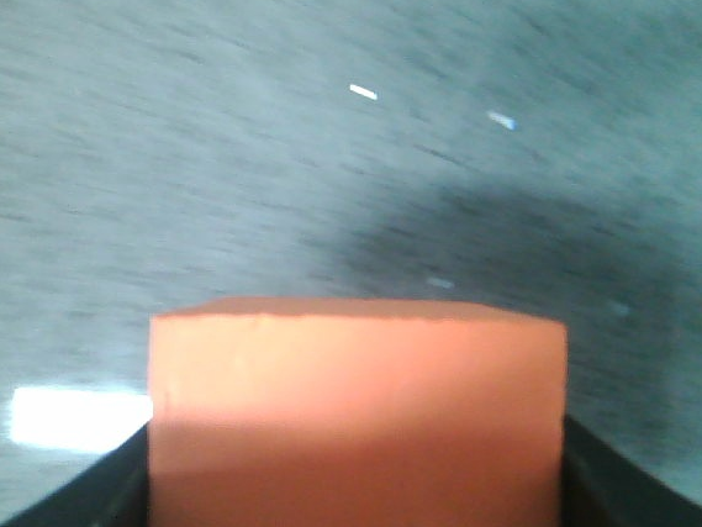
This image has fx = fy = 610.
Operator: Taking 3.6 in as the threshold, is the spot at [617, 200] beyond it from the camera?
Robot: yes
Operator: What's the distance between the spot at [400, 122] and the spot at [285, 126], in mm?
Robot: 37 mm
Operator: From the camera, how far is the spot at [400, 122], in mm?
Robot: The spot at [400, 122] sits about 193 mm away.
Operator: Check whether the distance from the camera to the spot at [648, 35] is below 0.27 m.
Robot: yes
